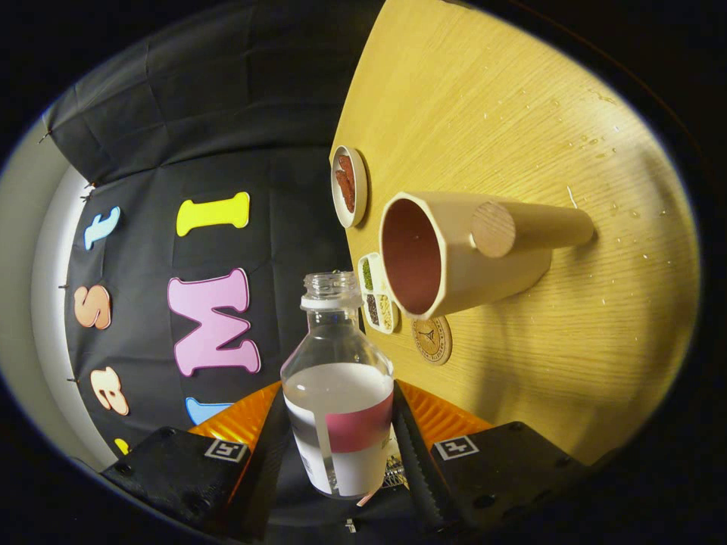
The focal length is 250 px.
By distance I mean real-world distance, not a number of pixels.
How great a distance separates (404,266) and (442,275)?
0.06 metres

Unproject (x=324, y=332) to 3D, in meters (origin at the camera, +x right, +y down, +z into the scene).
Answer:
(-0.018, 0.033, 0.115)

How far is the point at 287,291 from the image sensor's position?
733 millimetres

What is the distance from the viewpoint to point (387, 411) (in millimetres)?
107

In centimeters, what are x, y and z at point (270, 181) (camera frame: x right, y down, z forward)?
(-35.4, -41.5, 86.4)

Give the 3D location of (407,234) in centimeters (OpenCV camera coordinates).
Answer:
(2.8, -2.8, 15.3)

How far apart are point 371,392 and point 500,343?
132 millimetres

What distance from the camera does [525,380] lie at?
0.469ft

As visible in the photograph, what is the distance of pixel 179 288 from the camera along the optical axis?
661 mm

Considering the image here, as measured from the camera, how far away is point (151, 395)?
0.51 meters

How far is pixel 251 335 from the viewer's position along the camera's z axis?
0.67 m

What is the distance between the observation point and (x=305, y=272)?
76.6 centimetres

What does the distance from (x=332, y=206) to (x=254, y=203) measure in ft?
0.95

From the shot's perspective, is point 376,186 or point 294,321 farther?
point 294,321

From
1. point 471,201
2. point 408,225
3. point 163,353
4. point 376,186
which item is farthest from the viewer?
point 163,353

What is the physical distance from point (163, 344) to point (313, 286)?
830 mm

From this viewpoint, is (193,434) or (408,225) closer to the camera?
(193,434)

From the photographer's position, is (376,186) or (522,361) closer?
(522,361)

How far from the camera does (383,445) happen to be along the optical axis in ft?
0.36

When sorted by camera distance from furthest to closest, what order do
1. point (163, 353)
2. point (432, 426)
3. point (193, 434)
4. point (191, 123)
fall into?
point (191, 123), point (163, 353), point (432, 426), point (193, 434)

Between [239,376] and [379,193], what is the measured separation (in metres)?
0.69

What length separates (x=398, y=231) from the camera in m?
0.15

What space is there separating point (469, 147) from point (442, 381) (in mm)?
301
